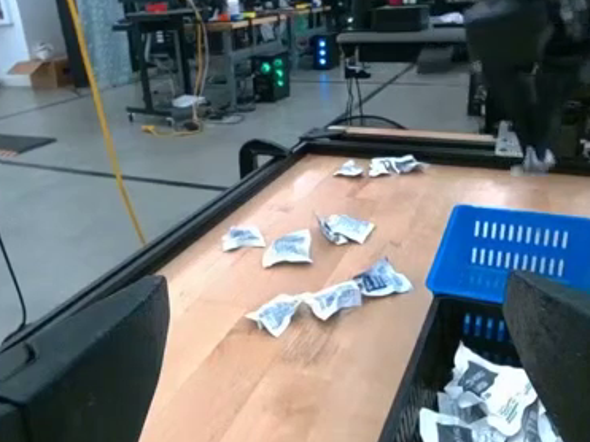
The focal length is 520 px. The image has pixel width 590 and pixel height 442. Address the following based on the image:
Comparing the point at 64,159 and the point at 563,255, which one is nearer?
the point at 563,255

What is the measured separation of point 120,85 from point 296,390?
4.449 metres

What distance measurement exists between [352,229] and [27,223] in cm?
213.9

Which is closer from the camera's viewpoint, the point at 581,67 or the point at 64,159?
the point at 581,67

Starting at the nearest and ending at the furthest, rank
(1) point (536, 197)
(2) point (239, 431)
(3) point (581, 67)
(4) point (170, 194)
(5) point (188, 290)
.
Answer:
(2) point (239, 431) → (3) point (581, 67) → (5) point (188, 290) → (1) point (536, 197) → (4) point (170, 194)

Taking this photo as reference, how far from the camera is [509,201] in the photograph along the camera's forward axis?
24.41 inches

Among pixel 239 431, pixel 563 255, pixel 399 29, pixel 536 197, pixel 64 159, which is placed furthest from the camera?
pixel 64 159

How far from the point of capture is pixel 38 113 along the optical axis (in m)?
4.091

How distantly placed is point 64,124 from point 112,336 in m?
4.118

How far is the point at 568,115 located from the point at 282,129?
109.25 inches

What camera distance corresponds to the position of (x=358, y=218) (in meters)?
0.599

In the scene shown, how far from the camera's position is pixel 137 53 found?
12.610ft

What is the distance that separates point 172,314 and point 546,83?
347mm

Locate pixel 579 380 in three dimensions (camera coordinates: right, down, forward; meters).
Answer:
(0.046, 0.026, 0.085)

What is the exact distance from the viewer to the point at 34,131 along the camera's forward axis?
3609 millimetres

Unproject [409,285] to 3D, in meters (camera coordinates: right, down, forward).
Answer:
(0.101, 0.057, 0.461)

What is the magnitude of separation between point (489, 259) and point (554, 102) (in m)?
0.143

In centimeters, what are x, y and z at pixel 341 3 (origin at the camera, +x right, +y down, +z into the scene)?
(38.6, -183.0, 426.6)

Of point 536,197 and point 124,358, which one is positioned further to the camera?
point 536,197

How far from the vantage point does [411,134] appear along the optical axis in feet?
2.791

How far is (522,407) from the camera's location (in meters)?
0.278

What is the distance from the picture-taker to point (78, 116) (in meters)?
3.943

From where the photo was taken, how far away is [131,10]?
3942mm
